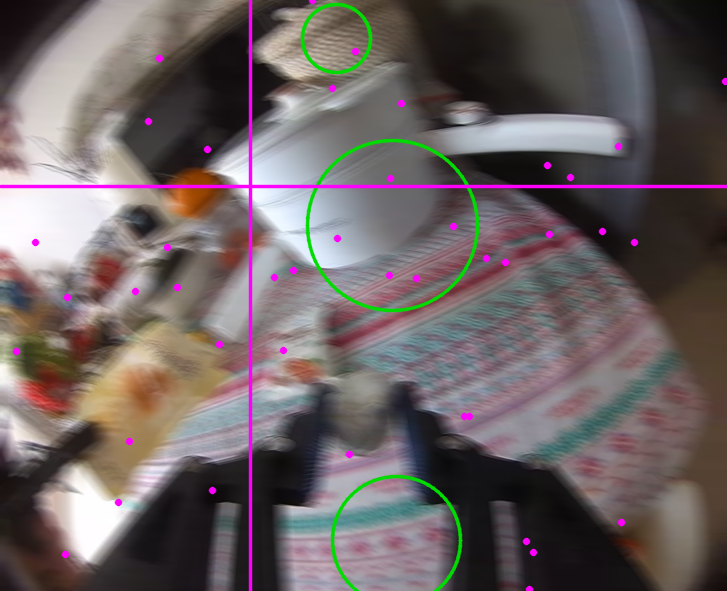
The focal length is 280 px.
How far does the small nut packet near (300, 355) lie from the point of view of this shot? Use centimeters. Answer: 25.9
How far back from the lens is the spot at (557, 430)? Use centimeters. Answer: 14.3
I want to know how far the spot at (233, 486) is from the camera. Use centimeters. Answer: 6.5
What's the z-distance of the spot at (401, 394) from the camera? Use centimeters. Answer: 11.3
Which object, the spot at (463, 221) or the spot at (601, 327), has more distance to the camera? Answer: spot at (463, 221)
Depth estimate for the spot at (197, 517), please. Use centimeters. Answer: 4.8
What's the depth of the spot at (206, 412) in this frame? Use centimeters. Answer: 29.2
